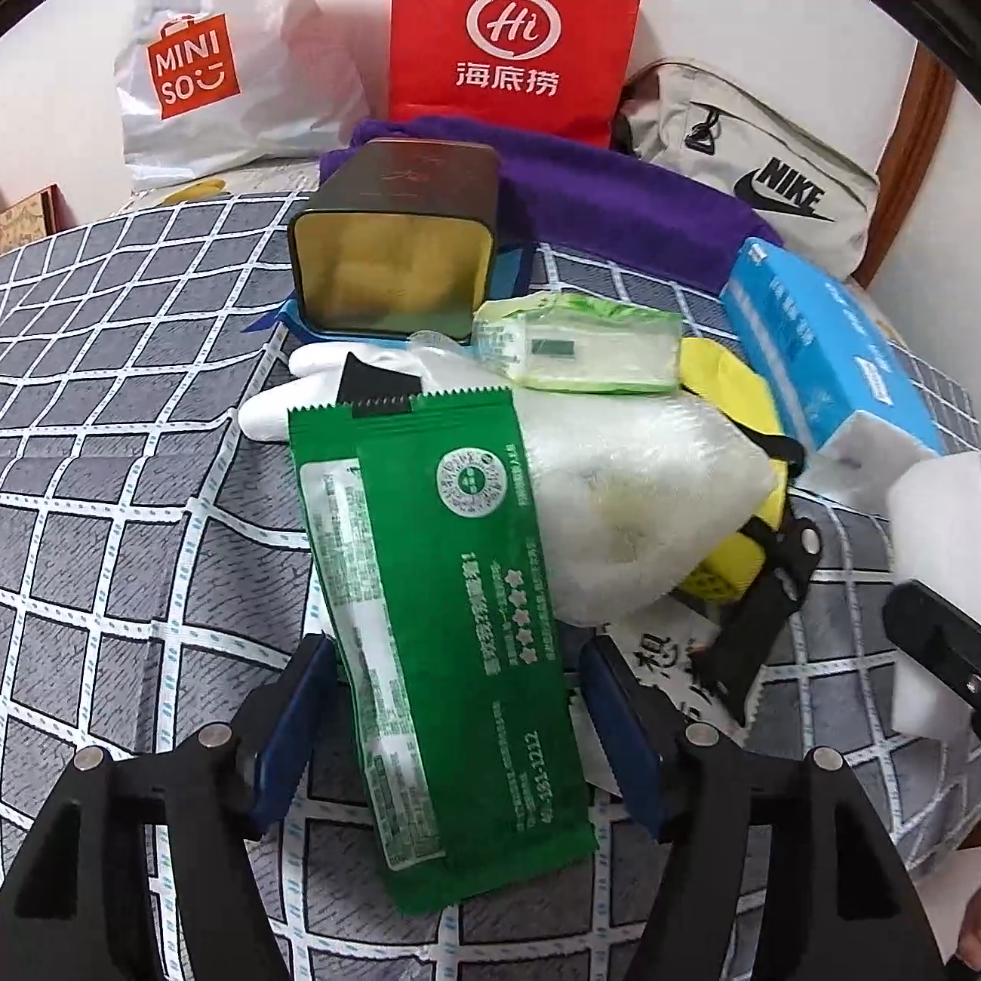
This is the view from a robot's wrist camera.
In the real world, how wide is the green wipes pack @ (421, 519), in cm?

4.7 cm

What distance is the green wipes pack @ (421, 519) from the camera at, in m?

0.100 m

